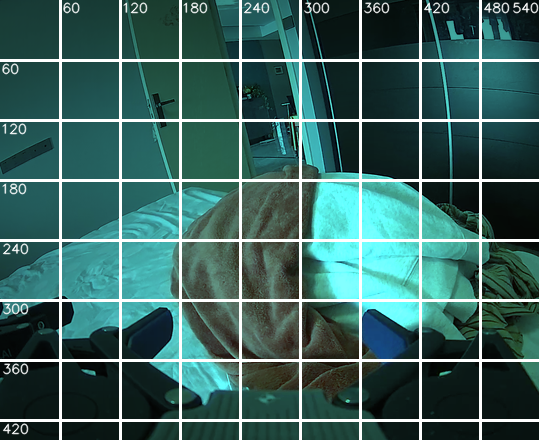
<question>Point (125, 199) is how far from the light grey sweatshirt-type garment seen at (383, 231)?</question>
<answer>roughly 1.995 m</answer>
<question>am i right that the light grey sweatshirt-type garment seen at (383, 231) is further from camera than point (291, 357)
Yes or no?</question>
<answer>yes</answer>
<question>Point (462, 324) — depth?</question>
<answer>roughly 0.308 m</answer>
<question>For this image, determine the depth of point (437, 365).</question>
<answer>roughly 0.073 m</answer>
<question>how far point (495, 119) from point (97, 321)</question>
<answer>roughly 1.757 m</answer>
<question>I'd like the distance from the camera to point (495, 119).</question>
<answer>roughly 1.084 m</answer>
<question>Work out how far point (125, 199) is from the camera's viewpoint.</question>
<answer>roughly 1.976 m</answer>
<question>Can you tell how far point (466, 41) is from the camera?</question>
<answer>roughly 1.013 m</answer>
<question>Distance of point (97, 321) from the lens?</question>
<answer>roughly 0.571 m</answer>
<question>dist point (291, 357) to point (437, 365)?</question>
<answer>roughly 0.270 m</answer>
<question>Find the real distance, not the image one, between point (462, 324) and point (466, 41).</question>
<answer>roughly 1.429 m</answer>
